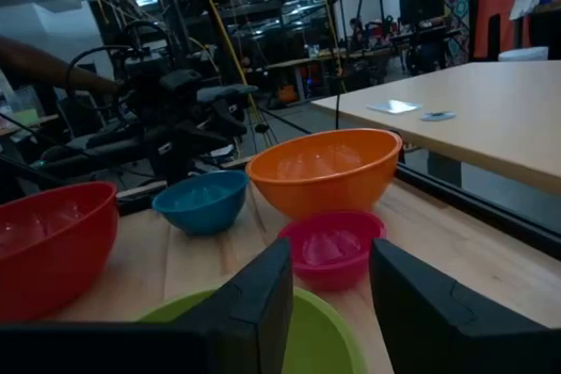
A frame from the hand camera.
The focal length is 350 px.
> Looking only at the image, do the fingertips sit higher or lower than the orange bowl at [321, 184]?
lower
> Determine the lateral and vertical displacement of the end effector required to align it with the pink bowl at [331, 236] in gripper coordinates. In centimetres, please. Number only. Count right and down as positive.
2.9, 13.8
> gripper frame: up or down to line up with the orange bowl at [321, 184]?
down
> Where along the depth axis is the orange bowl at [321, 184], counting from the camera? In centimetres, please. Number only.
39.9
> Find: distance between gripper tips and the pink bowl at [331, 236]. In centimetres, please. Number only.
30.7
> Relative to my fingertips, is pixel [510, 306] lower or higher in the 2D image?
lower
